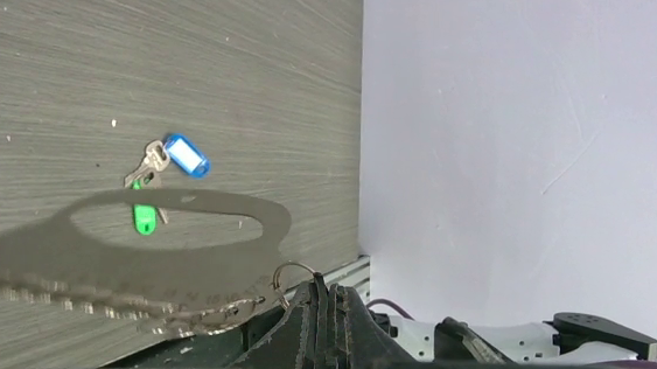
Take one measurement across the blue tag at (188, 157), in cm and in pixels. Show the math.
True span ~ 4.8 cm
Edges: (168, 137), (205, 174)
Span in the image = sqrt((205 - 168)**2 + (174 - 137)**2) = 52 px
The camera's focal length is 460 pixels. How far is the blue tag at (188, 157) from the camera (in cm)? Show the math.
Distance from the camera = focal length * true span / span in the image = 460 * 4.8 / 52 = 42.5 cm
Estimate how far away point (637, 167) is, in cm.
67.6
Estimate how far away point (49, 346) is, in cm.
31.6
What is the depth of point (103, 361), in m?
0.357
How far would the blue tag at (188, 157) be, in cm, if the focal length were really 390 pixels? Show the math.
Distance from the camera = focal length * true span / span in the image = 390 * 4.8 / 52 = 36.0 cm
